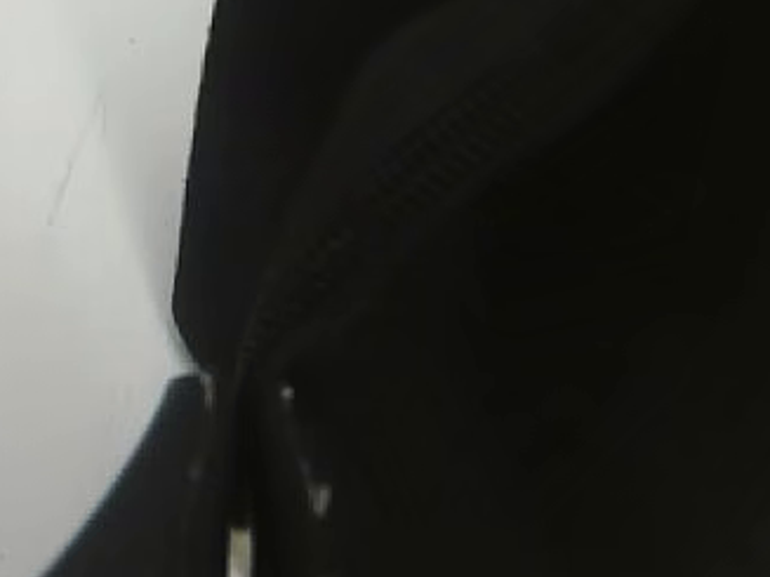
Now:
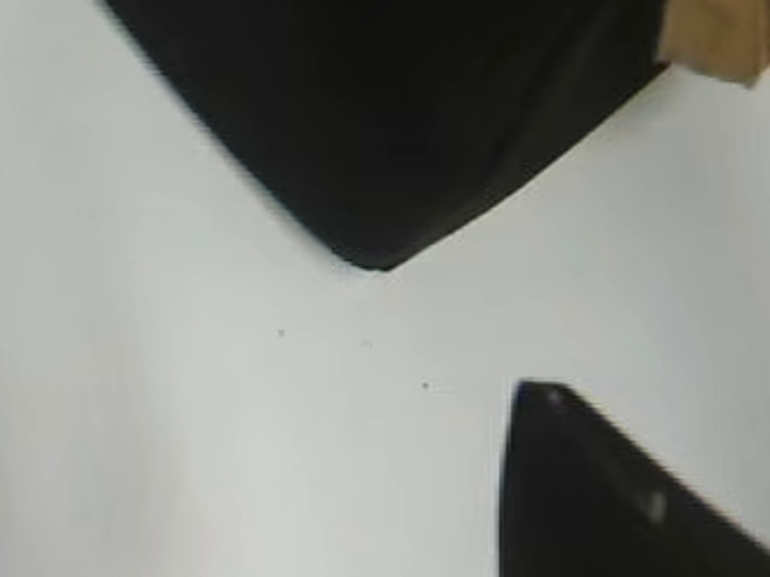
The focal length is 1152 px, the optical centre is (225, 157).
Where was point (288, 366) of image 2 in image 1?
out of view
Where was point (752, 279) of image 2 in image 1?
out of view
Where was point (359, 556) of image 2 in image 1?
out of view
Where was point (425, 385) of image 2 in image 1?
out of view
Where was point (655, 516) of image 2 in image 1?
on the gripper
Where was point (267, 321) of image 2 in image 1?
out of view
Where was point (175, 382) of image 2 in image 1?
out of view
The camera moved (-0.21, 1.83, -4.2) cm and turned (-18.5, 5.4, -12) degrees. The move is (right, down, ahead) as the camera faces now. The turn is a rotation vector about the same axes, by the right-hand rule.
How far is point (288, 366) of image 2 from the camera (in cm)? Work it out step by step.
Match in image 1: out of view, so can't triangulate
Depth by eye ≈ 28.3 cm
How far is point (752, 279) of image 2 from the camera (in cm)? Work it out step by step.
Match in image 1: out of view, so can't triangulate
Depth by eye ≈ 30.8 cm
